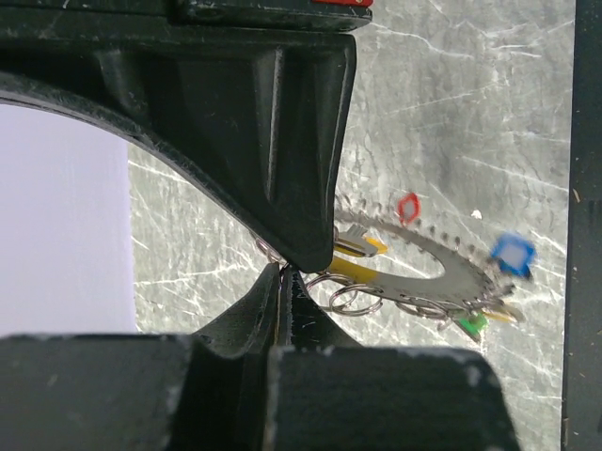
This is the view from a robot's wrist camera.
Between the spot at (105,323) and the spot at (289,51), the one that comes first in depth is the spot at (289,51).
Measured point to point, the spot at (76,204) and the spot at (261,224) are 0.665 m apart.
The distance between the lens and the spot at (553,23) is 0.308 m.
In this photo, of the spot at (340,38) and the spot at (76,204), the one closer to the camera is the spot at (340,38).
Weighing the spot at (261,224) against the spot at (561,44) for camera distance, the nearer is the spot at (261,224).
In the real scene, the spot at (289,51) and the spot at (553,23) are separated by 0.325 m, point to point.
